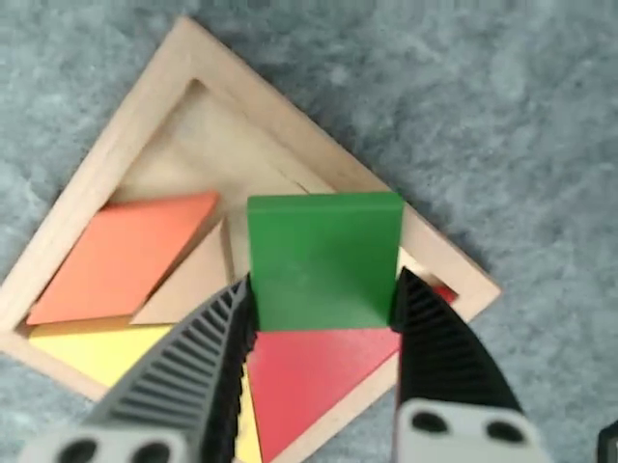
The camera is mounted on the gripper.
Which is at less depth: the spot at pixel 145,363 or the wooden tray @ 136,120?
spot at pixel 145,363
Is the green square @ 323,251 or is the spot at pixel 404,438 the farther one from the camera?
green square @ 323,251
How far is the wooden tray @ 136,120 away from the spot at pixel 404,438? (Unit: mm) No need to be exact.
98
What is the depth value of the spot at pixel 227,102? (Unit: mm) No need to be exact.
114
